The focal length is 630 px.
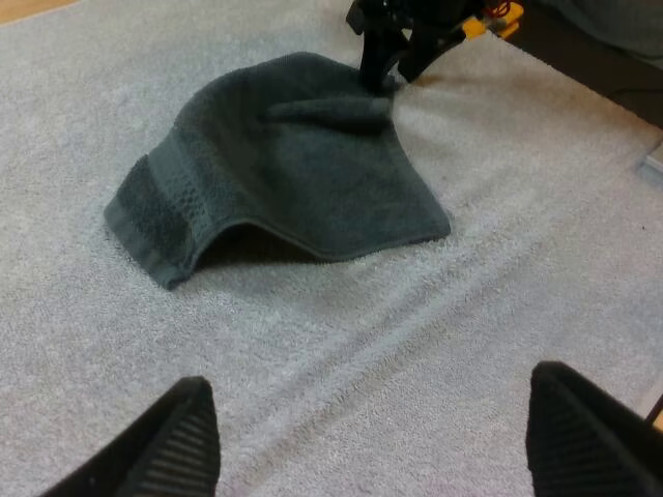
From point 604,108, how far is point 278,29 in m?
0.340

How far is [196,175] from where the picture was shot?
1.381 feet

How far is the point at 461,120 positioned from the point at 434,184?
100mm

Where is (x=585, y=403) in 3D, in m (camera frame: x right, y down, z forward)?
(0.033, 0.019, 0.086)

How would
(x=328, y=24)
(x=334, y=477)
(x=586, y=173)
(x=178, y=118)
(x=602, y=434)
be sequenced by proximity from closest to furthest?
(x=602, y=434), (x=334, y=477), (x=178, y=118), (x=586, y=173), (x=328, y=24)

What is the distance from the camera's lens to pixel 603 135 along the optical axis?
60.5 cm

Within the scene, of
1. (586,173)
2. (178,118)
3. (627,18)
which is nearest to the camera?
(178,118)

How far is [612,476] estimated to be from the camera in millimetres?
77

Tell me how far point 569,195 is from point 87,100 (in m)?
0.415

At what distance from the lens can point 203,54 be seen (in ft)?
1.988

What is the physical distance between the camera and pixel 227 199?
16.13 inches

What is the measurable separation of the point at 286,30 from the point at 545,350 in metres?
0.424

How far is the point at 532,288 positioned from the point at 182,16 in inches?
17.46

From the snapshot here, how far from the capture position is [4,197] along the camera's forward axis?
454 mm

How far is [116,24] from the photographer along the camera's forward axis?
61.9cm

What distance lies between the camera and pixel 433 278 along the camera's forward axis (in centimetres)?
45.7

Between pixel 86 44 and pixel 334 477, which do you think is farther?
pixel 86 44

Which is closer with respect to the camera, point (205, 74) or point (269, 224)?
point (269, 224)

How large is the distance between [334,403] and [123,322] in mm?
142

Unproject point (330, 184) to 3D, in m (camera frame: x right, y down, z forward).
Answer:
(-0.011, -0.059, 0.499)

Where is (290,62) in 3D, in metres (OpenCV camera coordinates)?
(-0.047, -0.171, 0.550)

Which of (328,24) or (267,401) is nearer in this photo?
(267,401)

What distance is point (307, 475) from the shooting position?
0.351 m
